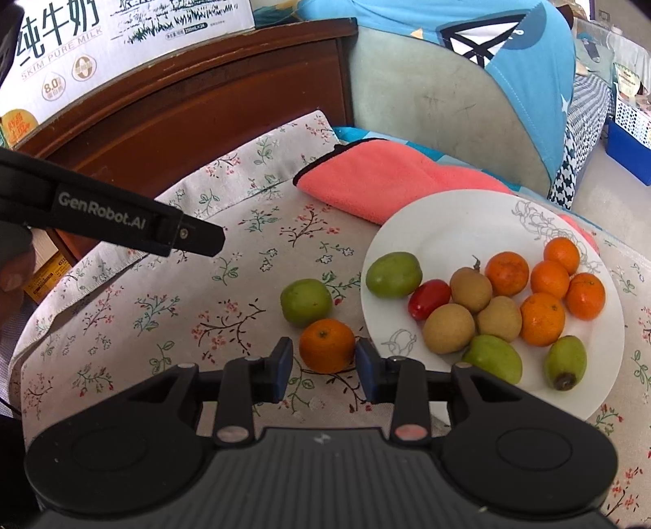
the point at (x=148, y=366) distance from viewpoint: 191 millimetres
lens-to-orange @ (x=327, y=345) distance: 136 millimetres
camera-to-plate @ (x=455, y=220) distance: 226 millimetres
camera depth of the point at (x=375, y=92): 387 millimetres
